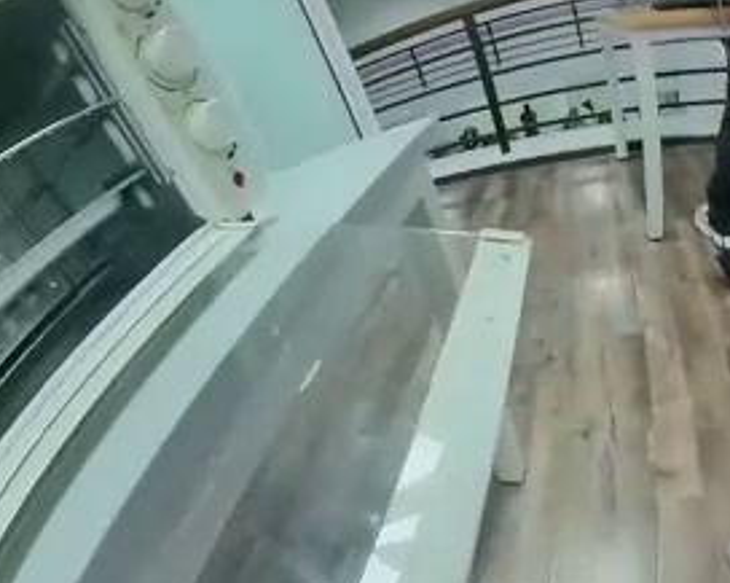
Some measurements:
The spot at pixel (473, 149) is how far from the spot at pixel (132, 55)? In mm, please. It comes to 2570 millimetres.
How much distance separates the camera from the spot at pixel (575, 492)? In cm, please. Depth: 73.4 centimetres.
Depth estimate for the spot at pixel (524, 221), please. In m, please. It's 1.757 metres away.
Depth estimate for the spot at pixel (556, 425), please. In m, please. I'd say 0.892 metres.
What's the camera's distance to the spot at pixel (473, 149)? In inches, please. Roughly 101.3 inches.
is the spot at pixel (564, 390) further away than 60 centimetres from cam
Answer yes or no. Yes.
